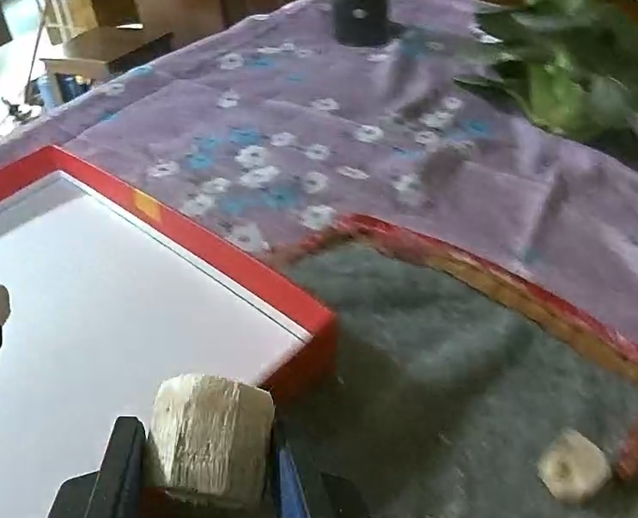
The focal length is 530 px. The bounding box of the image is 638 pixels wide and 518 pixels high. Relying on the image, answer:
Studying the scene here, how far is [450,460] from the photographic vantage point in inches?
7.65

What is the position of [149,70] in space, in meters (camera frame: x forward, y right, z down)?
(0.461, -0.152, -0.181)

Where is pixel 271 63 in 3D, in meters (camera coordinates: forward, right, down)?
(0.477, -0.038, -0.185)

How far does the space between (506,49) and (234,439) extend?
35.1 centimetres

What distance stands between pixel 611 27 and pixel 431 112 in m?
0.16

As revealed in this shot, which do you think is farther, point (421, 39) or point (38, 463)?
point (421, 39)

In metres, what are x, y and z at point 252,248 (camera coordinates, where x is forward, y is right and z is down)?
(0.292, -0.036, -0.006)

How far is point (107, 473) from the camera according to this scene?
0.09 meters

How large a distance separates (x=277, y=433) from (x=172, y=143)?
311 mm

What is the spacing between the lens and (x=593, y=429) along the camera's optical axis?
0.658 ft

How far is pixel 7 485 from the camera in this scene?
169mm

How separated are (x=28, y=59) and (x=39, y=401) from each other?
3.18 metres

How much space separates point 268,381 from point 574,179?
0.26 metres

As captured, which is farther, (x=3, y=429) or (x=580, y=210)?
(x=580, y=210)

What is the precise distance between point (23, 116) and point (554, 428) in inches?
82.58

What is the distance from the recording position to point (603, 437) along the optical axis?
0.648 ft

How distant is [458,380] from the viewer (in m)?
0.22

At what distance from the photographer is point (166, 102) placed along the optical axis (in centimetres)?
42.8

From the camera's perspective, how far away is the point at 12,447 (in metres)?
0.18

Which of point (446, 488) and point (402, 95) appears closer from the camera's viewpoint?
point (446, 488)

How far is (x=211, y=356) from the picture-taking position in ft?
0.73

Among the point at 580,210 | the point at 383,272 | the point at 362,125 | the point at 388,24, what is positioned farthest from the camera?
the point at 388,24

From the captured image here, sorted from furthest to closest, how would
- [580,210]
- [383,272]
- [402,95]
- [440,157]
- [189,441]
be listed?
[402,95], [440,157], [580,210], [383,272], [189,441]
